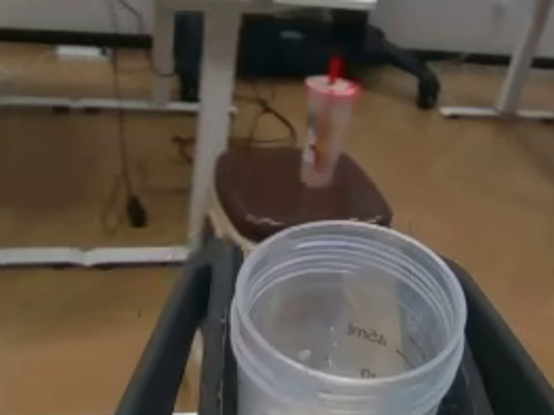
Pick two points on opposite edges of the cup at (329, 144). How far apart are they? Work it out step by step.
True span ≈ 18.3 cm
Endpoints: (326, 184), (334, 80)
Span in pixels = √((334 − 326)² + (184 − 80)²) = 104 px
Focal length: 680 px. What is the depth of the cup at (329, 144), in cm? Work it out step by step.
Depth = focal length × true span / span in pixels = 680 × 18.3 / 104 = 119.7 cm
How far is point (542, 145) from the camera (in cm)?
268.4
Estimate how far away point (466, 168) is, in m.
2.44
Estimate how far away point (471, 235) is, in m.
2.08
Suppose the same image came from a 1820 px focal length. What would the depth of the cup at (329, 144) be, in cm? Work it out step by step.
Depth = focal length × true span / span in pixels = 1820 × 18.3 / 104 = 320.2 cm
